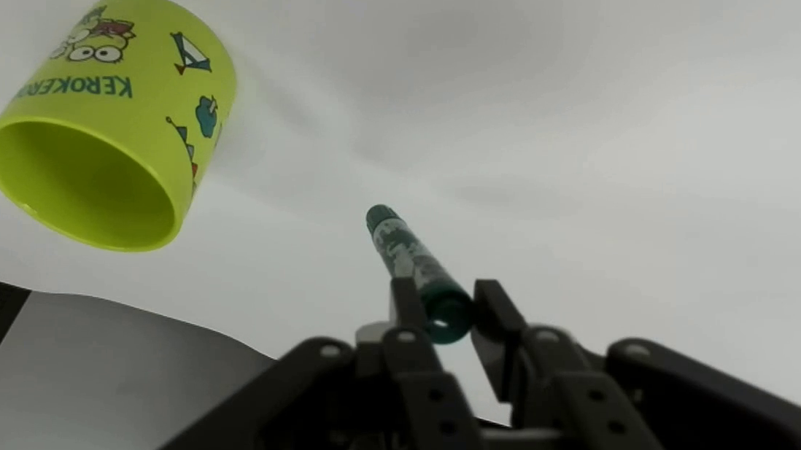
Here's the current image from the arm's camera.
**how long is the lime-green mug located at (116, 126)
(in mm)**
125 millimetres

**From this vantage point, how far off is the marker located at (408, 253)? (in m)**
0.200 metres

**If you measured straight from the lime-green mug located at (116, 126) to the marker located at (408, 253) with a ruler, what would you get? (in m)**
0.125 metres

